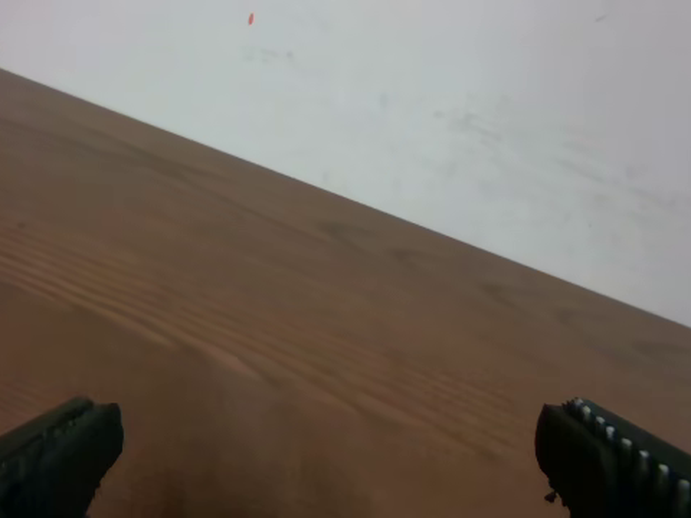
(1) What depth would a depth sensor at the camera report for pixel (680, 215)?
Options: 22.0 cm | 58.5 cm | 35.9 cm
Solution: 58.5 cm
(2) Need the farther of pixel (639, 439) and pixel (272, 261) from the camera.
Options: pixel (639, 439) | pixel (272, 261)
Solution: pixel (272, 261)
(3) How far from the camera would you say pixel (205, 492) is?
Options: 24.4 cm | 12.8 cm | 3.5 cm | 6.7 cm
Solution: 24.4 cm
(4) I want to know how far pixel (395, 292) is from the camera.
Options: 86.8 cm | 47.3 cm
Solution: 47.3 cm
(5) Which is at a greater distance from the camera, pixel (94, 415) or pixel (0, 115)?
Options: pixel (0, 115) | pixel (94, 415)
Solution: pixel (0, 115)
